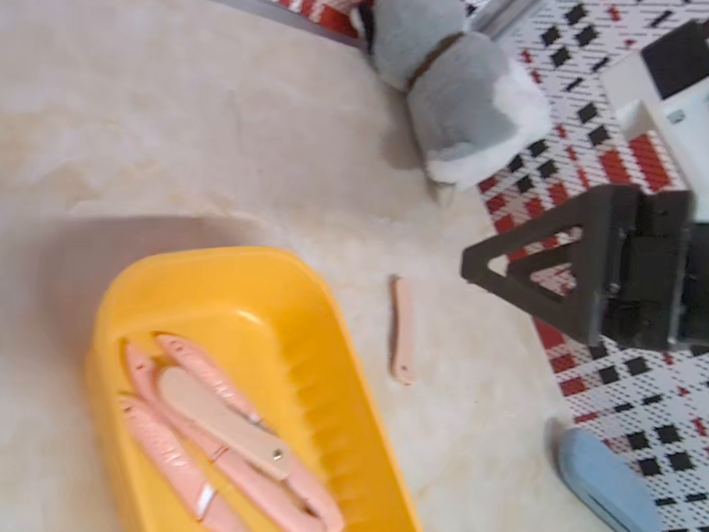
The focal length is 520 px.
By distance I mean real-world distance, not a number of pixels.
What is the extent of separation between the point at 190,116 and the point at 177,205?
8.3cm

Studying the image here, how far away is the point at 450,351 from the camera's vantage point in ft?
1.726

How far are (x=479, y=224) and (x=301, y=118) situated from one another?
0.266 m

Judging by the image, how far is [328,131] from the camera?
0.540m

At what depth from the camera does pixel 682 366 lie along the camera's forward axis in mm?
626

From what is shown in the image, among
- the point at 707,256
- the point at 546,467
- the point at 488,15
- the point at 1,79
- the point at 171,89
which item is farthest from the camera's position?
the point at 488,15

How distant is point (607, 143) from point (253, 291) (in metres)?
0.514

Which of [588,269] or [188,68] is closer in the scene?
[588,269]

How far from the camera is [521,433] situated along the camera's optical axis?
0.549 meters

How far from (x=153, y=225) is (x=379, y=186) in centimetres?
26.8

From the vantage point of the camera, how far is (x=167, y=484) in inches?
11.38

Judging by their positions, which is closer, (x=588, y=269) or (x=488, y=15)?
(x=588, y=269)

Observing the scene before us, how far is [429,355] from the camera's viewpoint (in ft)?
1.647

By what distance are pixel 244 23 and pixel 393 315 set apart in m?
0.298

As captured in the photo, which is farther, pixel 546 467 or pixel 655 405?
pixel 655 405

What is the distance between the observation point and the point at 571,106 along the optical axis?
713 mm

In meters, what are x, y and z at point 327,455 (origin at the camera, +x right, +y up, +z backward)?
(-0.019, -0.125, -0.359)

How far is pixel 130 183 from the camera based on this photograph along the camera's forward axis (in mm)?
357

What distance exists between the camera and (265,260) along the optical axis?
0.336 meters

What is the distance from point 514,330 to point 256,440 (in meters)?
0.391

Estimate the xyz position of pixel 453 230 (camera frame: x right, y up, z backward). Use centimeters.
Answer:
(11.0, 3.5, -62.2)

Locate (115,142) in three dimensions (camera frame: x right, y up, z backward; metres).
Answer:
(-0.169, 0.081, -0.362)

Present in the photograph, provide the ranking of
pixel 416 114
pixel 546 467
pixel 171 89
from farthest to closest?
pixel 416 114 → pixel 546 467 → pixel 171 89
